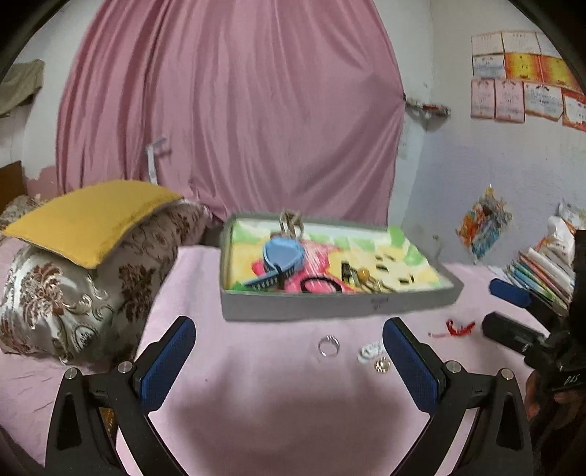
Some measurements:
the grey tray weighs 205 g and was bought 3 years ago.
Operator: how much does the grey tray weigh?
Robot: the grey tray weighs 205 g.
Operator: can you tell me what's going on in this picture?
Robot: a black gripper with blue-lined fingers is facing a table with a pink cover, where a tray of small accessories sits with a few more small items in front of it.
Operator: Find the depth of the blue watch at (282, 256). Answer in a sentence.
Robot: Along the camera's viewing axis, the blue watch at (282, 256) is 286 mm out.
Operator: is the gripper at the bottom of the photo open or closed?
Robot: the gripper is open.
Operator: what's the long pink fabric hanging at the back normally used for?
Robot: covering a window or doorway
